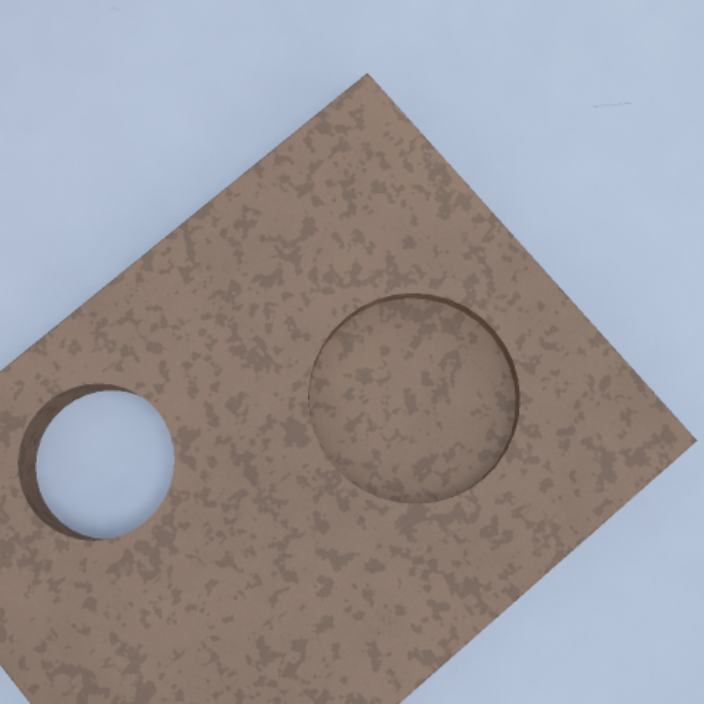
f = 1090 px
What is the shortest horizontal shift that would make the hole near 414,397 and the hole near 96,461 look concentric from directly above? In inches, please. 3
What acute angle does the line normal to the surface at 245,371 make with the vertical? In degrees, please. 0
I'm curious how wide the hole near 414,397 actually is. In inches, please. 2
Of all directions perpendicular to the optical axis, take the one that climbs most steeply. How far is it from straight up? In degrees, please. 82
